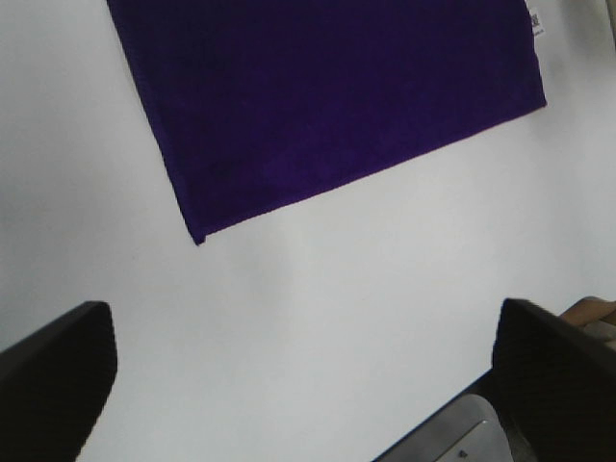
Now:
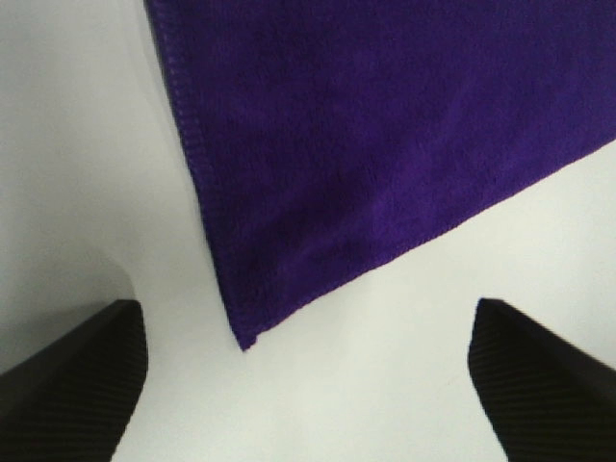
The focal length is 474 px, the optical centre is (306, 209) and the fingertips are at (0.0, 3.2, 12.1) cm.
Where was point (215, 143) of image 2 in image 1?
[168, 121]
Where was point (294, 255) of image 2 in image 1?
[226, 189]
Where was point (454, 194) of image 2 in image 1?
[344, 160]
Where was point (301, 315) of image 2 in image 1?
[237, 229]
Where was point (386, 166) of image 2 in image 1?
[286, 140]
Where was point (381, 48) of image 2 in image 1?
[279, 59]
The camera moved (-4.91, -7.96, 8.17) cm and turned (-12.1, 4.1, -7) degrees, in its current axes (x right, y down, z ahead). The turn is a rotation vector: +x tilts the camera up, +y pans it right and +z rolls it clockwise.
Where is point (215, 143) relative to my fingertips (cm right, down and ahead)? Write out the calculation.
Match in image 1: (168, 121)
Lens distortion: small
With the camera's turn undone = (168, 121) rotated by (12.1, -4.1, 7) degrees = (139, -12)
Shift in y = -12 − 143 = -155 px
Pixels from centre = -12 − 209 = -221 px
Depth = (focal length × move down − pixels from centre × move ahead) ÷ shift = (474 × (-7.96) − (-221) × 8.17) ÷ (-155) = (-3773.04 − (-1805.57)) ÷ (-155) = -1967.47 ÷ (-155) = 12.7 cm
Right of the camera = (x − centre x) × depth ÷ focal length = (215 − 306) × 12.7 ÷ 474 = -2.4 cm
Down from the camera = (y − centre y) × depth ÷ focal length = (143 − 209) × 12.7 ÷ 474 = -1.8 cm
From the fingertips = (right, down, depth) − fingertips = (-2.4, -1.8, 12.7) − (0.0, 3.2, 12.1) = (-2.4, -5.0, 0.6) cm
Would closing now pinch that exact spot? no
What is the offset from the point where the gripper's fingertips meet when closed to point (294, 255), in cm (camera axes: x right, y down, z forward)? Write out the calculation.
Match in image 1: (226, 189)
Lens distortion: small
With the camera's turn undone = (226, 189) rotated by (12.1, -4.1, 7) degrees = (197, 73)
Shift in y = 73 − 255 = -182 px
Pixels from centre = 73 − 209 = -136 px
Depth = (focal length × move down − pixels from centre × move ahead) ÷ shift = (474 × (-7.96) − (-136) × 8.17) ÷ (-182) = (-3773.04 − (-1111.12)) ÷ (-182) = -2661.92 ÷ (-182) = 14.6 cm
Right of the camera = (x − centre x) × depth ÷ focal length = (294 − 306) × 14.6 ÷ 474 = -0.4 cm
Down from the camera = (y − centre y) × depth ÷ focal length = (255 − 209) × 14.6 ÷ 474 = 1.4 cm
From the fingertips = (right, down, depth) − fingertips = (-0.4, 1.4, 14.6) − (0.0, 3.2, 12.1) = (-0.4, -1.8, 2.5) cm
Would closing now pinch that exact spot? no
